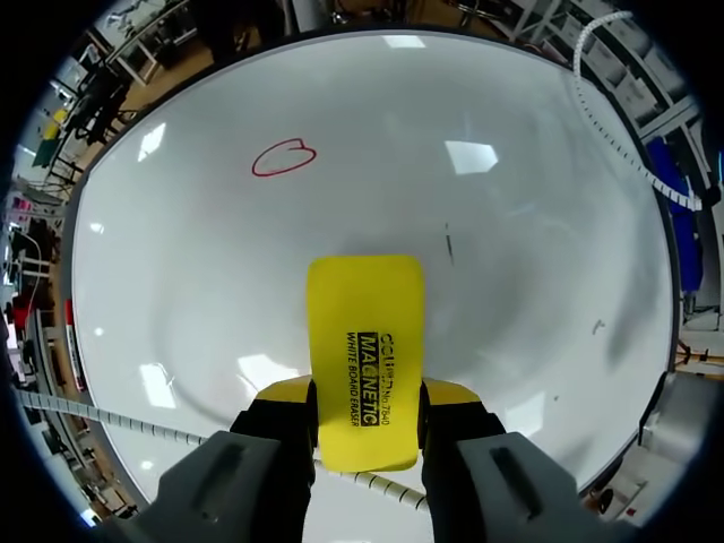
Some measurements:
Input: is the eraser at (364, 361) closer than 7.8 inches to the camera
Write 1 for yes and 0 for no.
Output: 1
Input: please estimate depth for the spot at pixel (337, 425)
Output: 3.4 inches.
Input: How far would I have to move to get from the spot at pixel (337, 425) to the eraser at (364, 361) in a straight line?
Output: 1.3 inches.
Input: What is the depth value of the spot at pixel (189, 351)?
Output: 4.8 inches.
